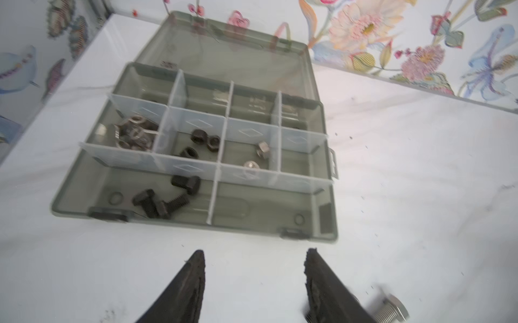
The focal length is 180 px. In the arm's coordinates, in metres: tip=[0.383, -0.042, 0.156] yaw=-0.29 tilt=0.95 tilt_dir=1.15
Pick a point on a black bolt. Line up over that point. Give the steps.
Black bolt: at (189, 183)
Spot straight below the gripper: (232, 258)
Error right in the image: about -0.060 m
Error up in the image: about 0.079 m
Image right, in the arm's axes = (cos(yaw), sin(yaw)) = (cos(-0.29), sin(-0.29)) = (0.958, -0.286)
Image up, in the arm's axes = (-sin(yaw), cos(yaw)) = (0.286, 0.958)
Move = error right * image right + error up * image up = -0.060 * (0.958, -0.286) + 0.079 * (0.286, 0.958) = (-0.035, 0.093) m
New position = tip + move = (0.383, -0.042) + (-0.035, 0.093) = (0.348, 0.051) m
Distance to move = sqrt((-0.035)^2 + 0.093^2) = 0.099 m
Lined up before moving (within 0.02 m)? 0.099 >= 0.02, so no
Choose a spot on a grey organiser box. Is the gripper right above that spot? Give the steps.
Grey organiser box: at (276, 199)
Spot straight below the gripper: (232, 258)
Error right in the image: about 0.058 m
Error up in the image: about 0.072 m
Image right, in the arm's axes = (cos(yaw), sin(yaw)) = (cos(-0.29), sin(-0.29)) = (0.958, -0.286)
Image up, in the arm's axes = (-sin(yaw), cos(yaw)) = (0.286, 0.958)
Move = error right * image right + error up * image up = 0.058 * (0.958, -0.286) + 0.072 * (0.286, 0.958) = (0.076, 0.052) m
New position = tip + move = (0.383, -0.042) + (0.076, 0.052) = (0.459, 0.010) m
Distance to move = sqrt(0.076^2 + 0.052^2) = 0.092 m
Lined up (within 0.02 m)? 0.092 >= 0.02, so no
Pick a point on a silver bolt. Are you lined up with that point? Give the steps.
Silver bolt: at (392, 312)
Spot straight below the gripper: (232, 258)
Error right in the image: about 0.192 m
Error up in the image: about -0.054 m
Image right, in the arm's axes = (cos(yaw), sin(yaw)) = (cos(-0.29), sin(-0.29)) = (0.958, -0.286)
Image up, in the arm's axes = (-sin(yaw), cos(yaw)) = (0.286, 0.958)
Move = error right * image right + error up * image up = 0.192 * (0.958, -0.286) + (-0.054) * (0.286, 0.958) = (0.168, -0.107) m
New position = tip + move = (0.383, -0.042) + (0.168, -0.107) = (0.551, -0.149) m
Distance to move = sqrt(0.168^2 + (-0.107)^2) = 0.199 m
Lined up (within 0.02 m)? 0.199 >= 0.02, so no
